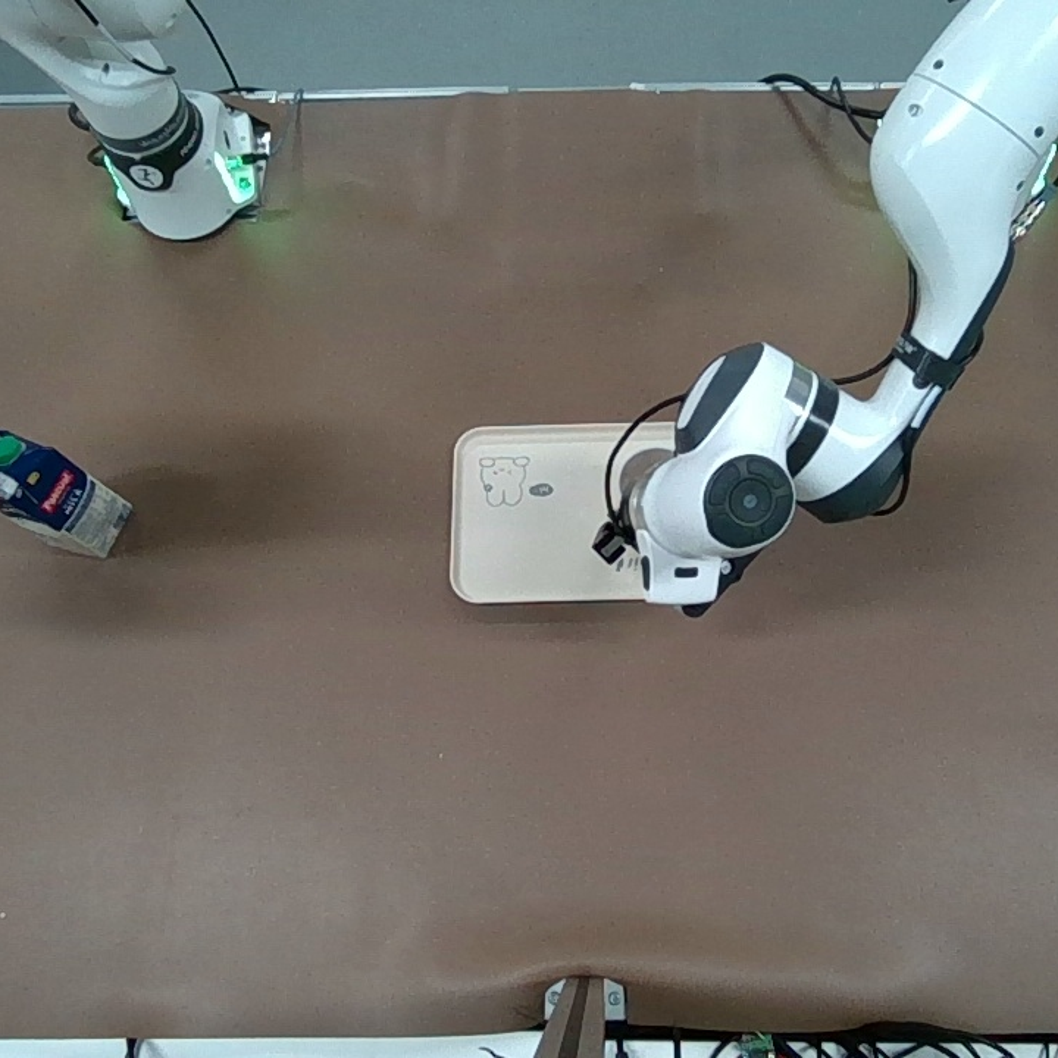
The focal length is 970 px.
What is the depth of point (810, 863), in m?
0.997
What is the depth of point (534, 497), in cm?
114.2
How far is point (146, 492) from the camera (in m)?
1.159
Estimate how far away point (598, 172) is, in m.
1.295
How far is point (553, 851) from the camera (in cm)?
100.7
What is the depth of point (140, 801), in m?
1.034
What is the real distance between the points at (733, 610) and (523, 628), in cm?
23.7
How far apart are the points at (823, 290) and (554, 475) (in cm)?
42.7
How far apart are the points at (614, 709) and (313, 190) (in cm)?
80.4
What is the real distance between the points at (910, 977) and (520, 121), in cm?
114.4
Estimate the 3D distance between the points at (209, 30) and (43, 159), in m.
1.344
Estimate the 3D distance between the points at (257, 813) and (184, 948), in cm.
14.4
